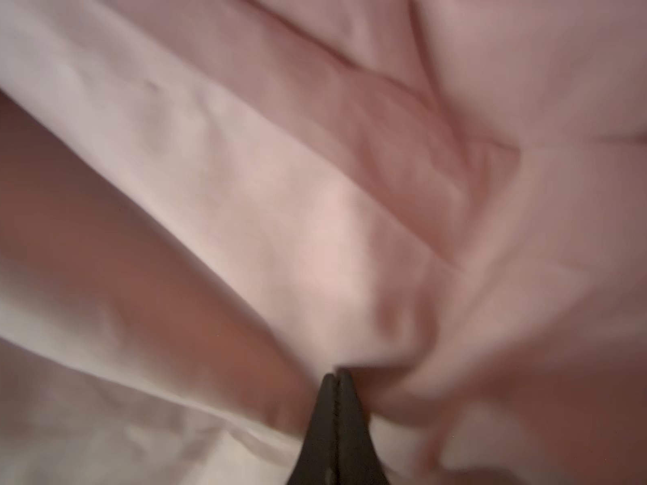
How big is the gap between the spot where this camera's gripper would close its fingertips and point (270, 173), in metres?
0.071

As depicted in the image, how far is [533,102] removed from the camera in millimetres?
82

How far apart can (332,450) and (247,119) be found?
0.257 feet

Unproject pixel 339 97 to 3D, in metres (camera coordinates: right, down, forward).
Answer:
(0.004, -0.037, 0.072)

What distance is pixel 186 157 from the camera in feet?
0.245

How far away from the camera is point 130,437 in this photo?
0.100 metres

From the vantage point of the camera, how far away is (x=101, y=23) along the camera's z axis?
0.067m

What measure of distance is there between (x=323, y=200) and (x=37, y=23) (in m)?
0.081

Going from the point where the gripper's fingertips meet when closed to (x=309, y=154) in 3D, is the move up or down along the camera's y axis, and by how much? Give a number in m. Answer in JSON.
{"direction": "up", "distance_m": 0.070}

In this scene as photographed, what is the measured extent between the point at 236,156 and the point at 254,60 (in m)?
0.023

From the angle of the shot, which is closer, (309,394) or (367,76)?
(367,76)

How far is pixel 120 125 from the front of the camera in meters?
0.073

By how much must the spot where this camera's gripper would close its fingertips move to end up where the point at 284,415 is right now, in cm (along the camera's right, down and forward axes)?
(-1.7, 1.2, 0.7)

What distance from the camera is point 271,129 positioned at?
71 mm

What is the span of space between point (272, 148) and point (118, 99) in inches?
1.61

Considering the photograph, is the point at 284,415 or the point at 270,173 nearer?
the point at 270,173

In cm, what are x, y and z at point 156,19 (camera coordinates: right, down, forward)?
(-4.1, -5.2, 6.7)

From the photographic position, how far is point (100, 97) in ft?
0.234

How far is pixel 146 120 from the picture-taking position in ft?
0.237

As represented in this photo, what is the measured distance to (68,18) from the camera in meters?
0.067

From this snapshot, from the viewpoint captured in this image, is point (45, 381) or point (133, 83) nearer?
point (133, 83)

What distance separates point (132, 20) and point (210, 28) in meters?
0.018

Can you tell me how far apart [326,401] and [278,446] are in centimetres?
4.5

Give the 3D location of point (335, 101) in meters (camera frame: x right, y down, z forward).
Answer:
(0.003, -0.035, 0.072)
